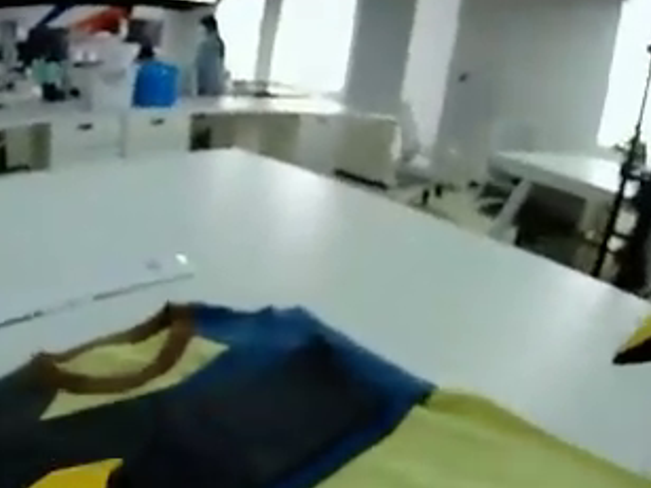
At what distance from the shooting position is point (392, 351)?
1.148 ft

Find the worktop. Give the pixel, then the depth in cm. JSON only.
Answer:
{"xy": [330, 258], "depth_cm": 52.2}

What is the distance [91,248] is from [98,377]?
0.824ft

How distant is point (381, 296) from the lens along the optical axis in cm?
44.2

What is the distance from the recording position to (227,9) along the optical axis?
608.3 cm

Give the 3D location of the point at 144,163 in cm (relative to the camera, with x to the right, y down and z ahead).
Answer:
(-39.4, -17.6, 90.8)

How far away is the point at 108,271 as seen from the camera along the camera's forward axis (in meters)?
0.429

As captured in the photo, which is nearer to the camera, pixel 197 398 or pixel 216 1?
pixel 197 398

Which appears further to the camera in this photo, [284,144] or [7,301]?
[284,144]

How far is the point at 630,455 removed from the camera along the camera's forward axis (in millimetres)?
235

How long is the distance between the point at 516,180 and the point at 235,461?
2.131 m

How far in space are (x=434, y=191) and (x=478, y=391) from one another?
3.018 metres

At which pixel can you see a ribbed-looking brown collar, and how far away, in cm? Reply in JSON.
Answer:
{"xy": [119, 355], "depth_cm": 29.5}

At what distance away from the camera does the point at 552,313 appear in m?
0.441

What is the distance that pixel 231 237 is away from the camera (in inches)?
21.75

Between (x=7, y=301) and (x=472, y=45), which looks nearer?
(x=7, y=301)

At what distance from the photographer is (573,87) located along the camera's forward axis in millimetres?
3990

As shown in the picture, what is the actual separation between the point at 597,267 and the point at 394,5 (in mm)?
3401

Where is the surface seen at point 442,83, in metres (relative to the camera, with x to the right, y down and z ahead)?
(1.169, -1.690, 4.349)
